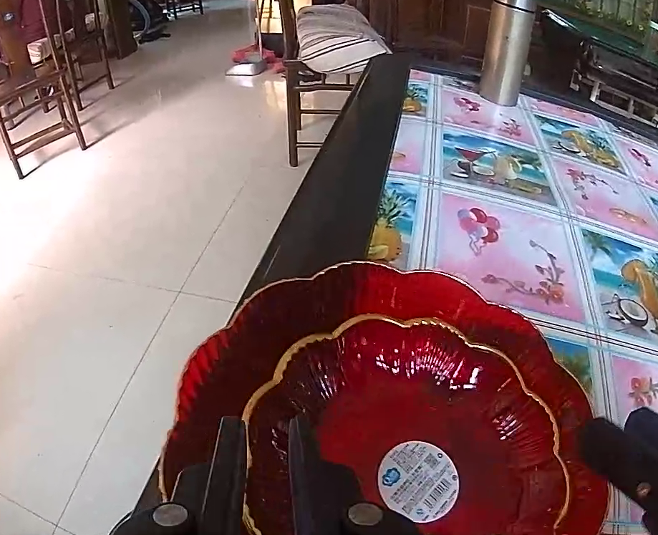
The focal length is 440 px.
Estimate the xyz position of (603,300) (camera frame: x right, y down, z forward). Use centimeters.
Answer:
(22.9, 2.0, 31.4)

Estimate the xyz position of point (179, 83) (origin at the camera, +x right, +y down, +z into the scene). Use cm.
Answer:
(-99.8, -131.7, 278.7)

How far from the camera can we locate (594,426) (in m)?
0.170

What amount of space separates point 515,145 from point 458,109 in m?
0.104

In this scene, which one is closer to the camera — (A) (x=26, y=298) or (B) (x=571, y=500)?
(B) (x=571, y=500)

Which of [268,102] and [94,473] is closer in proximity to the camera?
[94,473]

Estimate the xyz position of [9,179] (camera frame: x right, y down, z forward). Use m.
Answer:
(-1.681, -0.528, 1.892)

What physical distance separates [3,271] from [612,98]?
114.35 inches

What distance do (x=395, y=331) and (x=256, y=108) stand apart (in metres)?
2.424

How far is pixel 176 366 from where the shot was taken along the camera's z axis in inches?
44.48

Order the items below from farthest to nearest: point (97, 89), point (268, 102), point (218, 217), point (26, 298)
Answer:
1. point (97, 89)
2. point (268, 102)
3. point (218, 217)
4. point (26, 298)

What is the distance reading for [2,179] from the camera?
1901mm

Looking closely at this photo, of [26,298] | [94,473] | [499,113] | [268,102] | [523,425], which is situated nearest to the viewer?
[523,425]

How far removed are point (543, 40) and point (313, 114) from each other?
4.871 feet

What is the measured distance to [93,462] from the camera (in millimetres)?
900

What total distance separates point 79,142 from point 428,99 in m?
2.166

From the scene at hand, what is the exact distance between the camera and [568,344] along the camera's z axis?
278 mm

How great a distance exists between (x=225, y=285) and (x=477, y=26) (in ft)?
8.948

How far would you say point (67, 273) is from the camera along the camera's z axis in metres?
1.379

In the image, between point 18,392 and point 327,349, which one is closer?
point 327,349

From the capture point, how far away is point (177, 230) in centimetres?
156.3

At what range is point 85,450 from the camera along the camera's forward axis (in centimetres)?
91.9

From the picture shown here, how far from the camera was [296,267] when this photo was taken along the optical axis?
31.5cm
